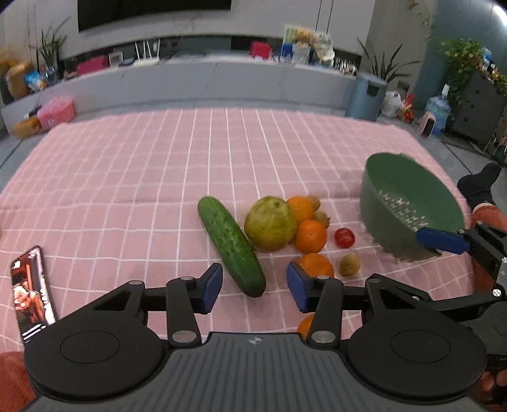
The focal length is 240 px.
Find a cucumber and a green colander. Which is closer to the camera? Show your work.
Cucumber: pixel (230, 246), depth: about 25.6 cm
Green colander: pixel (409, 203), depth: about 37.9 cm
Depths: 25.6 < 37.9
Answer: cucumber
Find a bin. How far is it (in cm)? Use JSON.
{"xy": [364, 95], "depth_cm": 136.9}
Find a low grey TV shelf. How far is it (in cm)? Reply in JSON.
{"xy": [222, 76], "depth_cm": 147.3}
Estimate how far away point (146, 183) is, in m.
0.357
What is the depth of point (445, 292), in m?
0.263
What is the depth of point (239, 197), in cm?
35.5
